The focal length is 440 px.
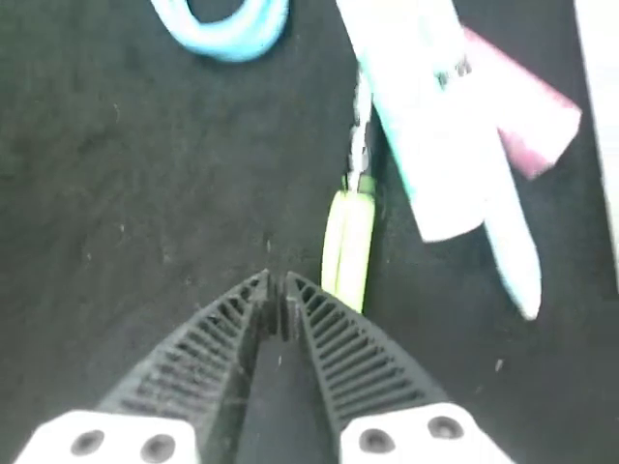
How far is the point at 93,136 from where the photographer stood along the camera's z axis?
0.159 metres

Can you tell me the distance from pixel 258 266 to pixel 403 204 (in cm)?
5.5

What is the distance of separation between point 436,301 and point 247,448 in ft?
0.255

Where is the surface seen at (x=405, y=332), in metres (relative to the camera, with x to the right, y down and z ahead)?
(0.034, 0.035, 0.146)

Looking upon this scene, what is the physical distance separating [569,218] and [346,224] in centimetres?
7.8

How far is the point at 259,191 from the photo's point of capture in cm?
15.5

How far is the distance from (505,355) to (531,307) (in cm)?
1.9

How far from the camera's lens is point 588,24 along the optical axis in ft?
0.523

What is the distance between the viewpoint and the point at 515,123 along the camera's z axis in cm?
14.5

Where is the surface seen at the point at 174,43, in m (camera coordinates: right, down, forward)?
(-0.048, -0.069, 0.165)

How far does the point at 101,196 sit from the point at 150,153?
0.023m

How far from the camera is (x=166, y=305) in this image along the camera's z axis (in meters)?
0.149

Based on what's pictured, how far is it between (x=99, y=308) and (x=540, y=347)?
0.147 meters

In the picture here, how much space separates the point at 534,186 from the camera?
15.3 centimetres

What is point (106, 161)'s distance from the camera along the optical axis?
15.8cm

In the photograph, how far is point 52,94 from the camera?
162 mm

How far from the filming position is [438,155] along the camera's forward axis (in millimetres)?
135

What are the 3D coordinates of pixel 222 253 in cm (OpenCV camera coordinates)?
(-2.8, 0.9, 15.1)
